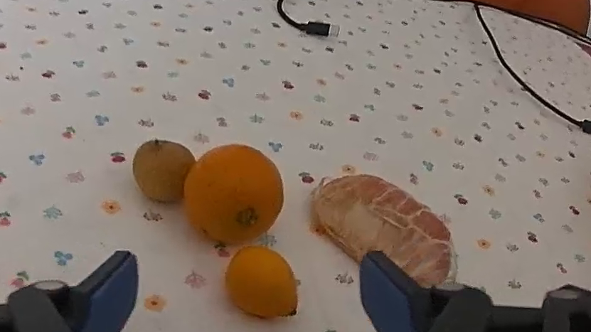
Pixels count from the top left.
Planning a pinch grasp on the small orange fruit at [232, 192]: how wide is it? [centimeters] Probably around 3.8 centimeters.
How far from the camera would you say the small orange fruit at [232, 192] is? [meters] Somewhere near 0.196 meters.
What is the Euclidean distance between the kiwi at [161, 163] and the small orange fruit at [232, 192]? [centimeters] Roughly 3.7 centimeters.
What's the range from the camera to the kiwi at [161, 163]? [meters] I'd say 0.215 meters.
